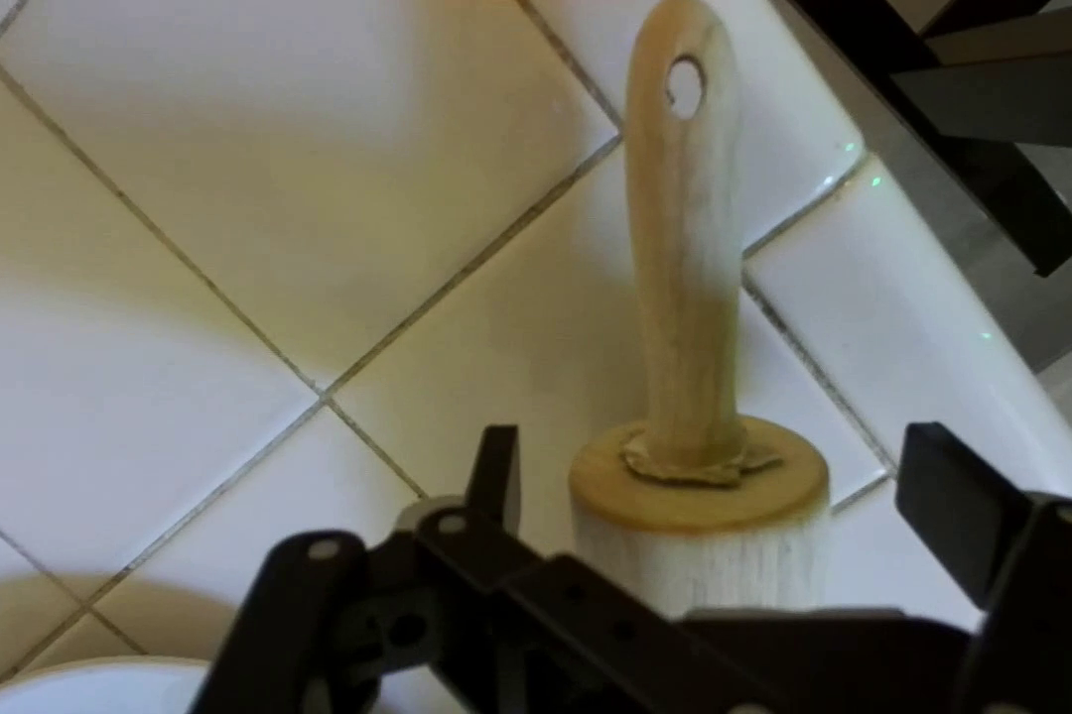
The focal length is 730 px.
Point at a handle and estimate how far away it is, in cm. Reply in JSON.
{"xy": [679, 150], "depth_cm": 13.4}
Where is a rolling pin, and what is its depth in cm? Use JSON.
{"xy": [697, 482], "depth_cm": 14.8}
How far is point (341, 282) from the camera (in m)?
0.188
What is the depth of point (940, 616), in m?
0.203
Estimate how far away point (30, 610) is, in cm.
23.1
